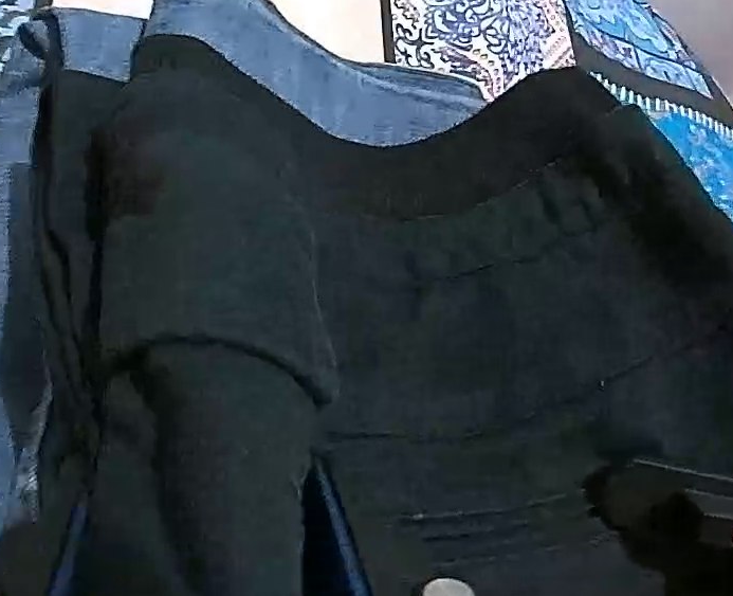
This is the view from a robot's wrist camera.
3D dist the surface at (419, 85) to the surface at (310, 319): 16.6 cm
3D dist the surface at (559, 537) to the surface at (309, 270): 8.8 cm
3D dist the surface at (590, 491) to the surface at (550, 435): 1.8 cm
